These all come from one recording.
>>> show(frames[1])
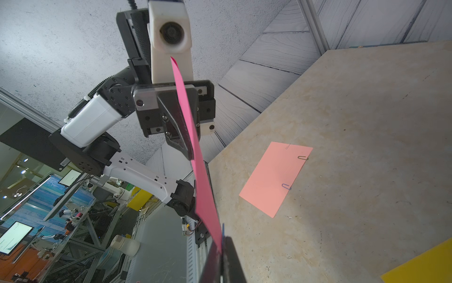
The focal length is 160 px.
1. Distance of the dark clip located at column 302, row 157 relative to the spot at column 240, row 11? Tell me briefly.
That's roughly 52.2 cm.
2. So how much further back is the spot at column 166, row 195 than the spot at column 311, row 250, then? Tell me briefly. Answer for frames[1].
17.0 cm, approximately.
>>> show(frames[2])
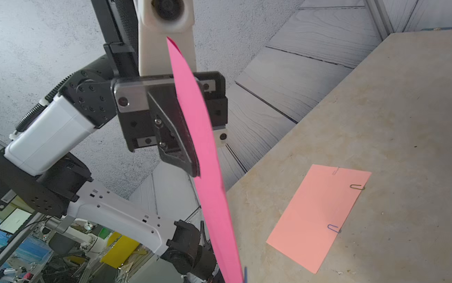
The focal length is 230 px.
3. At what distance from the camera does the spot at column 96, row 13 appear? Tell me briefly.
It's about 26.1 cm away.
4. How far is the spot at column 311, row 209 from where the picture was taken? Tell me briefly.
Its depth is about 45.1 cm.
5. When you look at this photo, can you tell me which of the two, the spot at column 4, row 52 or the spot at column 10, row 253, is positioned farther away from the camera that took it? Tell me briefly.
My answer is the spot at column 10, row 253.
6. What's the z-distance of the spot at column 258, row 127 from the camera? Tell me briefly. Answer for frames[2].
Around 73.3 cm.
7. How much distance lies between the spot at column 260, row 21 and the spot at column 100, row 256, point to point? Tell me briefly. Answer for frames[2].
My estimate is 102.8 cm.
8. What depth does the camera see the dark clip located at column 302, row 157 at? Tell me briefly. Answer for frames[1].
The depth is 42.6 cm.
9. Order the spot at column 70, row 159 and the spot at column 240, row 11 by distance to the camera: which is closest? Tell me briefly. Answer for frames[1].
Closer: the spot at column 70, row 159
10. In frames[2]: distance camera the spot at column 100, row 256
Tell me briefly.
Looks like 98.7 cm.
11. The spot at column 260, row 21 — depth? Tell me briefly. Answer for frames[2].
65.8 cm from the camera.
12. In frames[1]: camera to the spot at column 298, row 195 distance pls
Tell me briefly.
Its depth is about 37.4 cm.
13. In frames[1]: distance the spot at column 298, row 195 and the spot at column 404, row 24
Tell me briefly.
Straight line: 50.2 cm.
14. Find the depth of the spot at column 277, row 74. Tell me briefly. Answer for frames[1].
67.1 cm or so.
